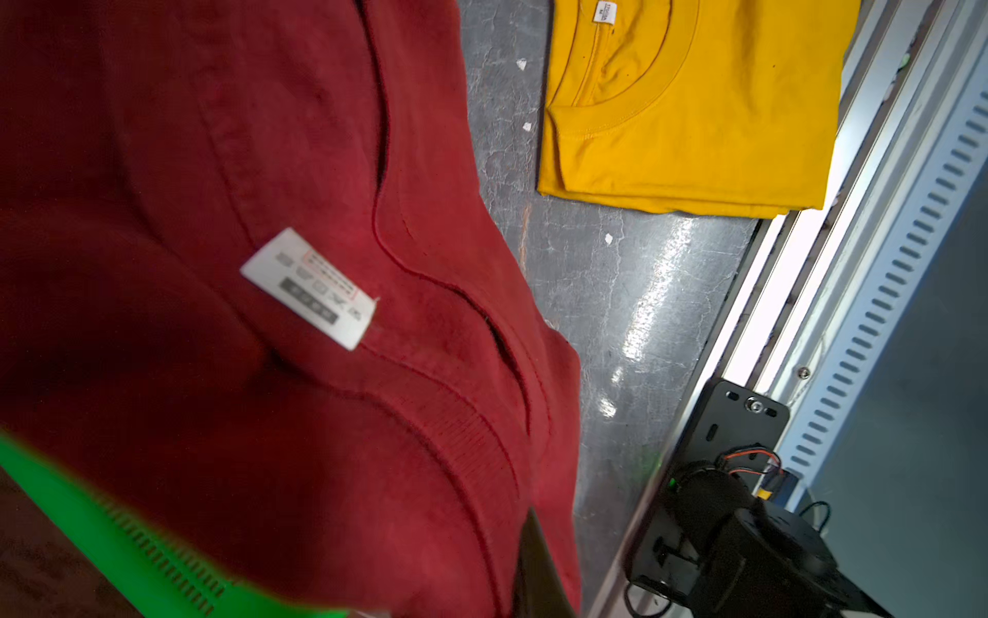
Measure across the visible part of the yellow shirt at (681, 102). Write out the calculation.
Real size ≈ 22.3 cm
Edges: (546, 96), (837, 110)
Apparent size = sqrt((837 - 546)^2 + (110 - 96)^2) = 291 px
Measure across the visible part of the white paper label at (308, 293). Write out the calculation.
Real size ≈ 1.3 cm
Edges: (295, 312), (330, 263)
Apparent size = sqrt((330 - 295)^2 + (312 - 263)^2) = 60 px
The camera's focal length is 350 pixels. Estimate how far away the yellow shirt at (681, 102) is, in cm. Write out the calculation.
Distance = focal length * real size / apparent size = 350 * 22.3 / 291 = 26.8 cm
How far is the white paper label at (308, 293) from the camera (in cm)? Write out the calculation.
Distance = focal length * real size / apparent size = 350 * 1.3 / 60 = 7.6 cm
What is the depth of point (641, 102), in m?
0.281
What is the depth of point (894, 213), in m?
0.285
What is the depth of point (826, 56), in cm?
26.4
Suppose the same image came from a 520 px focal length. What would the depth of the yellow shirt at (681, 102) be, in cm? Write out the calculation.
Distance = focal length * real size / apparent size = 520 * 22.3 / 291 = 39.8 cm
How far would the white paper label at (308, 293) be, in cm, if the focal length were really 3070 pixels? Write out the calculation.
Distance = focal length * real size / apparent size = 3070 * 1.3 / 60 = 66.5 cm
